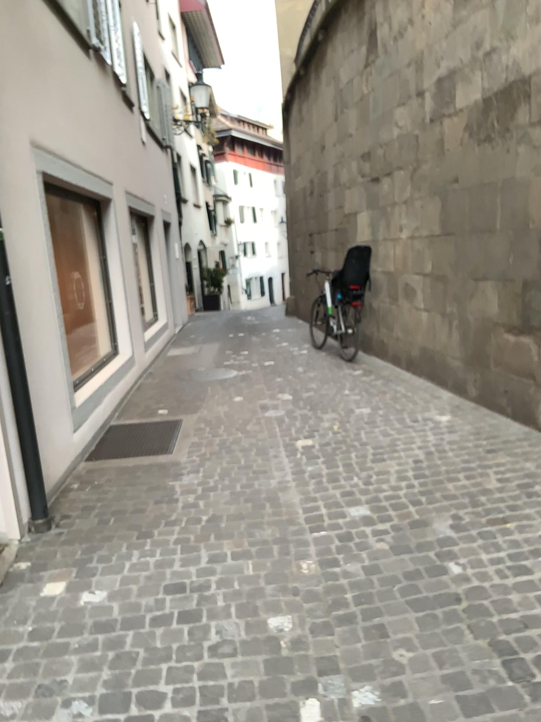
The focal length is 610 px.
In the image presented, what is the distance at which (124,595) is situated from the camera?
265 cm

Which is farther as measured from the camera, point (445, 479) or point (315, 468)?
point (315, 468)

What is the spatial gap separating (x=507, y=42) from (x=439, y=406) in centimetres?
266

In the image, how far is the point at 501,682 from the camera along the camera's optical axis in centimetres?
199

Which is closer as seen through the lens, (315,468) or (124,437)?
(315,468)

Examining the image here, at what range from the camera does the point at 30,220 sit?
378 cm

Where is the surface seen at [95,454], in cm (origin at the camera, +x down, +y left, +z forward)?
(72, 133, 458)

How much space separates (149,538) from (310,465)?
1259mm

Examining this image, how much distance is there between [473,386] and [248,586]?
293 centimetres

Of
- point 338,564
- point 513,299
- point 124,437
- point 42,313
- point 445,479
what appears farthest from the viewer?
point 124,437

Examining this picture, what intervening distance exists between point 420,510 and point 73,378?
109 inches

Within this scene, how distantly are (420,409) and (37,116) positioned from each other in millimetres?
3590

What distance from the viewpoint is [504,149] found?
14.0 ft

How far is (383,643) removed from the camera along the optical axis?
224cm

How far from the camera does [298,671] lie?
7.01 feet

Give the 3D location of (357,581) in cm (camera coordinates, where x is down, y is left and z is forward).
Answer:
(96, -37, 263)

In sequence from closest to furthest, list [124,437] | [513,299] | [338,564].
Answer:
[338,564] → [513,299] → [124,437]

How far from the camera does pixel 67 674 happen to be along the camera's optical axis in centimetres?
218

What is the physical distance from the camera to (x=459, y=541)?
2.83 meters

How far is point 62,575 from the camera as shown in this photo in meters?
2.84

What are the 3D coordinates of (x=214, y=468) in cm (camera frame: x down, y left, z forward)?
(74, 39, 411)

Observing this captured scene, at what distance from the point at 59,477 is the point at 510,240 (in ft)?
11.4
